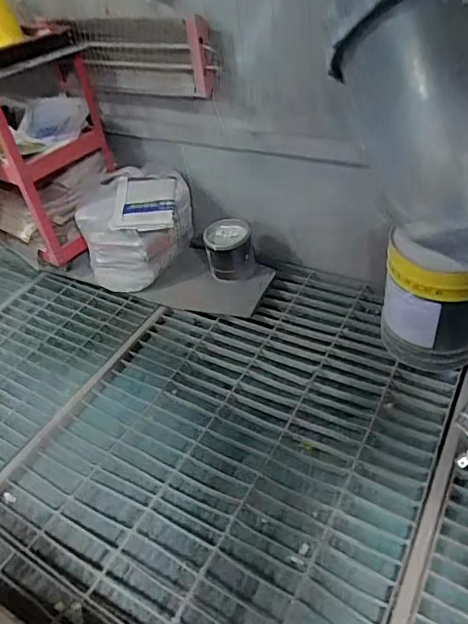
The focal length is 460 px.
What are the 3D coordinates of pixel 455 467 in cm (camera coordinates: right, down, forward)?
(49.8, 34.9, 104.5)

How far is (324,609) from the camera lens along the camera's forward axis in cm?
88.5

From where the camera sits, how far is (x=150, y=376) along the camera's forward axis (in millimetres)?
1320

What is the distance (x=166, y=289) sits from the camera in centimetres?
152.2

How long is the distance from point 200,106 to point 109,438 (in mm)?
943

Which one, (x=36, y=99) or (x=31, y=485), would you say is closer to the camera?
(x=31, y=485)

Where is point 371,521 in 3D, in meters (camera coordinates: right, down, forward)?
(0.293, 0.448, 0.995)

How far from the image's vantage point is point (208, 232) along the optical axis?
1440mm

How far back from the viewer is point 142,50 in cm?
120.8

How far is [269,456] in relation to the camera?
3.684ft

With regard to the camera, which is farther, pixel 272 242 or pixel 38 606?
pixel 272 242

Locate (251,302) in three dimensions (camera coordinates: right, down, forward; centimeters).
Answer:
(5.8, -3.1, 150.2)

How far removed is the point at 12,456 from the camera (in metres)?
1.158

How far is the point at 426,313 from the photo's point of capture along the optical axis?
1.124m

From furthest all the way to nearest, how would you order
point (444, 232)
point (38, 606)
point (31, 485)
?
point (31, 485) > point (38, 606) > point (444, 232)

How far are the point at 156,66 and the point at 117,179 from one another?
39.7 centimetres

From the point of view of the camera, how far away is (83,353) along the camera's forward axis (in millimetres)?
1394

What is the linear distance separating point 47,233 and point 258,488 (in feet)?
3.229

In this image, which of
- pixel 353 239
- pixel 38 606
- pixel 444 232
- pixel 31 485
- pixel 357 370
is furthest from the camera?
pixel 353 239

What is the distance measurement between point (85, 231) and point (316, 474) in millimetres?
985

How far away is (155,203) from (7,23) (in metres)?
0.587

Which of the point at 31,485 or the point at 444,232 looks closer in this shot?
the point at 444,232

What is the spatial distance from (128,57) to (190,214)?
0.497m
